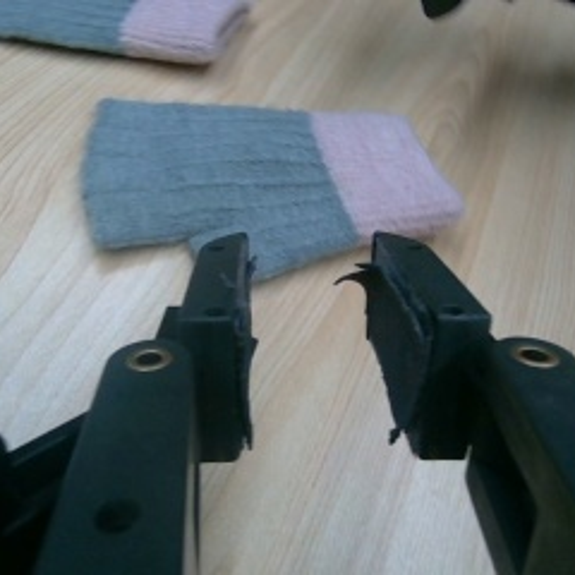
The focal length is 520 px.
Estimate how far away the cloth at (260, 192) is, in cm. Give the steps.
Real size ≈ 16.1 cm
Opposite edges: (84, 184), (460, 203)
Size in the image = √((460 − 84)² + (203 − 184)²) = 376 px
Depth = focal length × real size ÷ size in the image = 520 × 16.1 ÷ 376 = 22.3 cm
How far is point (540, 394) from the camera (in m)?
0.065
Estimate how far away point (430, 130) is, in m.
0.293
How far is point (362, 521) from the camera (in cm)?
16.0
